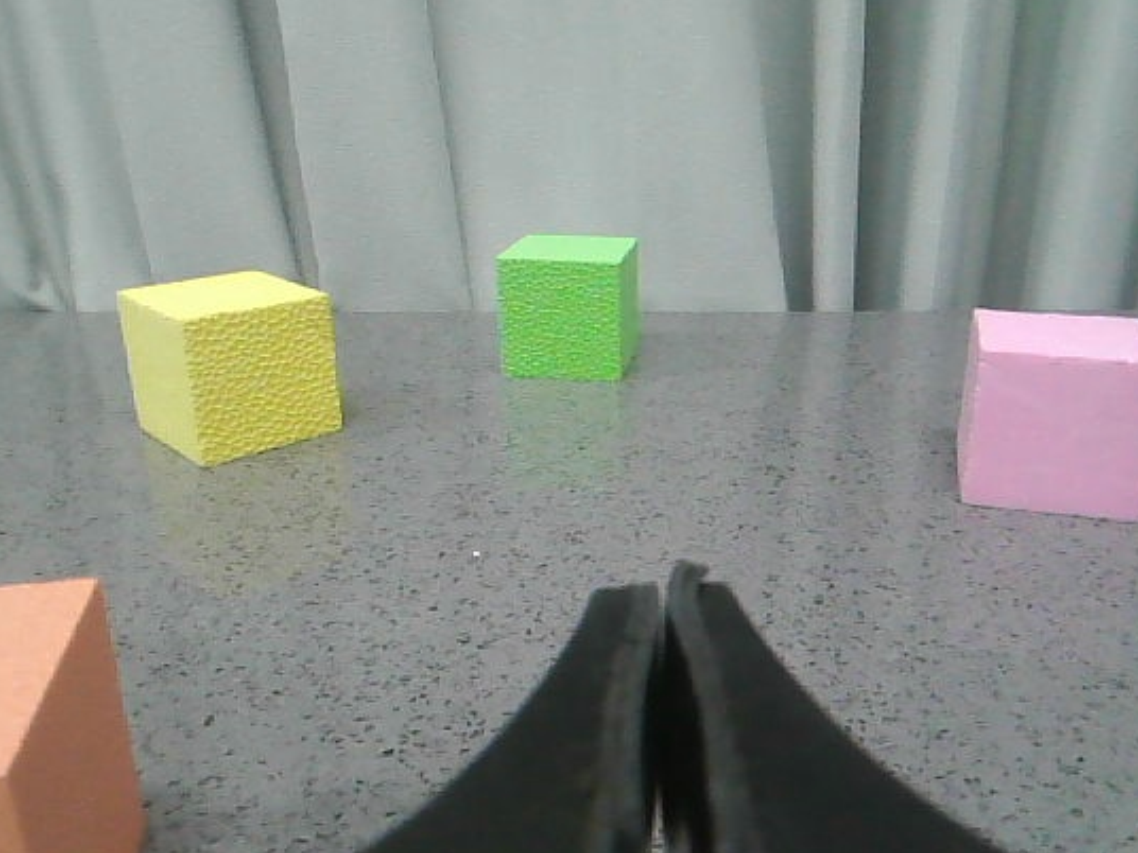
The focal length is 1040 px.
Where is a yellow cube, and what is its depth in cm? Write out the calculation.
Position in the image: (232, 363)
Endpoints: (131, 384), (336, 350)
Size in the image = √((336 - 131)² + (384 - 350)²) = 208 px
True size ≈ 8.5 cm
Depth = focal length × true size / size in the image = 1040 × 8.5 / 208 = 42.5 cm
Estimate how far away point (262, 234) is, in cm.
62.5
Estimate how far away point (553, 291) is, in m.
0.499
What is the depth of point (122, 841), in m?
0.206
